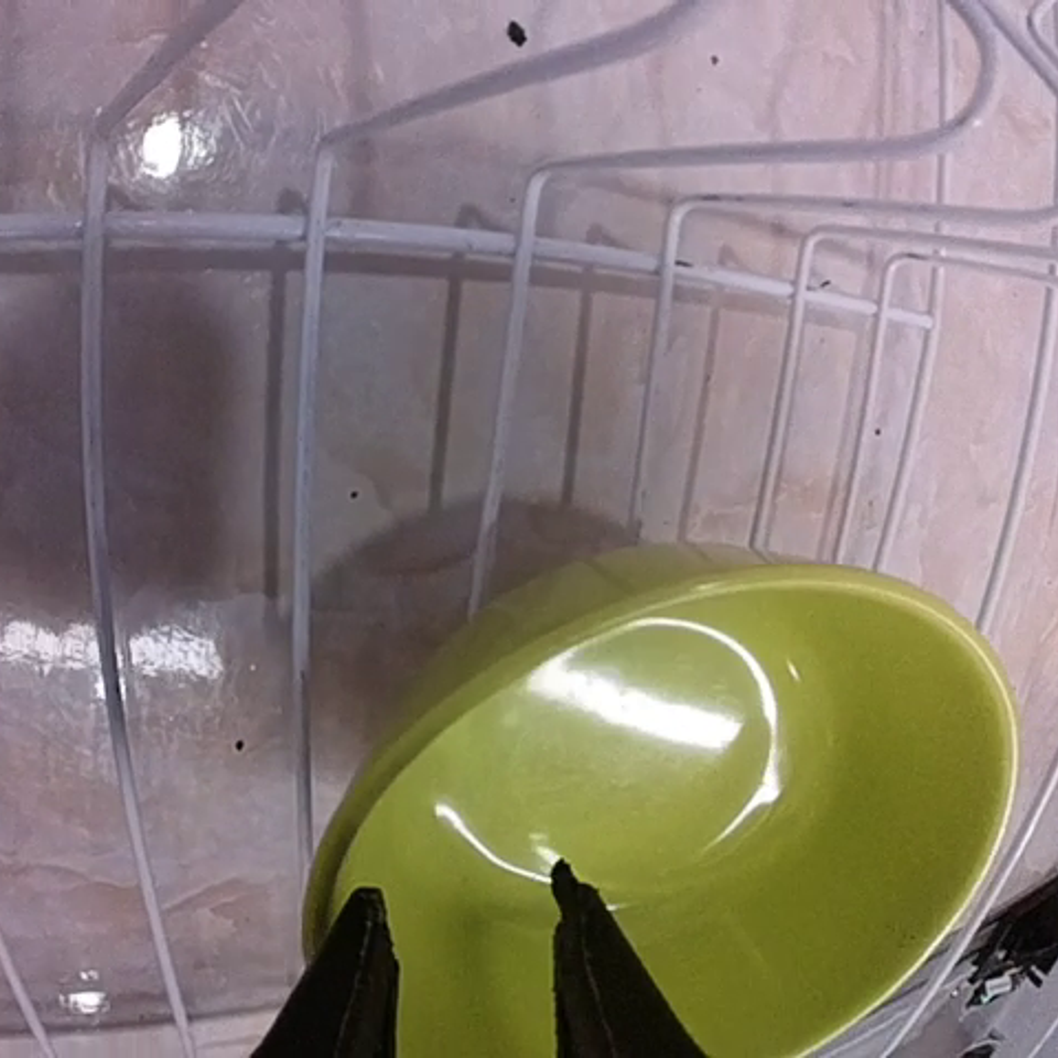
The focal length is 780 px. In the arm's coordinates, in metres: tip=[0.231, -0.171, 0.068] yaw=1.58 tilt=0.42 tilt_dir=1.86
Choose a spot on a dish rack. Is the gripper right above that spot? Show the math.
Dish rack: pixel (942, 241)
Where the gripper would land: (338, 688)
Error right in the image ≈ 0.171 m
Error up in the image ≈ 0.092 m
Image right, in the arm's axes = (cos(yaw), sin(yaw)) = (cos(1.58), sin(1.58)) = (-0.009, 1.000)
Image up, in the arm's axes = (-sin(yaw), cos(yaw)) = (-1.000, -0.009)
Move = error right * image right + error up * image up = 0.171 * (-0.009, 1.000) + 0.092 * (-1.000, -0.009) = (-0.094, 0.170) m
New position = tip + move = (0.231, -0.171) + (-0.094, 0.170) = (0.137, -0.001) m
Distance to move = sqrt((-0.094)^2 + 0.170^2) = 0.194 m
Lined up (within 0.02 m)? 0.194 >= 0.02, so no
